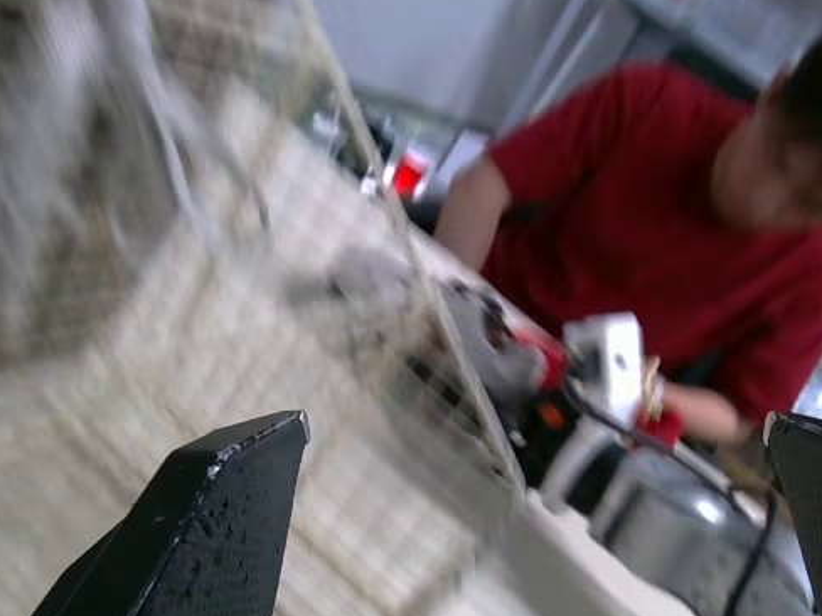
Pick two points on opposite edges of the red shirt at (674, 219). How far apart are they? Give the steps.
Real size ≈ 29.9 cm
Endpoints: (625, 310), (738, 103)
Size in the image = √((738 - 625)² + (310 - 103)²) = 236 px
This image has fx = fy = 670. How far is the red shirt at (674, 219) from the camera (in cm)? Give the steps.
Depth = focal length · real size / size in the image = 670 · 29.9 / 236 = 84.9 cm
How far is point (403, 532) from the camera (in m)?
0.337
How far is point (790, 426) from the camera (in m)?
0.098
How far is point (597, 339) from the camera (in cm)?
36.0
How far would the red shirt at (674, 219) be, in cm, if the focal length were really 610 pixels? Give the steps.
Depth = focal length · real size / size in the image = 610 · 29.9 / 236 = 77.3 cm
